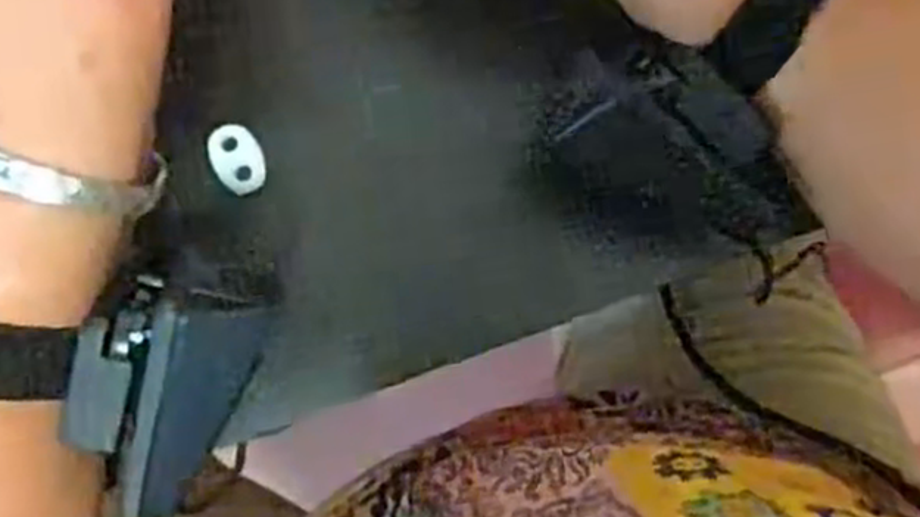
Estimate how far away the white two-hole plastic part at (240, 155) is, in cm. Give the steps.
Endpoints: (236, 124), (237, 195)
Physical span: about 2.3 cm
Span in the image = sqrt((237 - 236)^2 + (195 - 124)^2) = 71 px
Focal length: about 1080 px
Distance from the camera = focal length * physical span / span in the image = 1080 * 2.3 / 71 = 35.0 cm
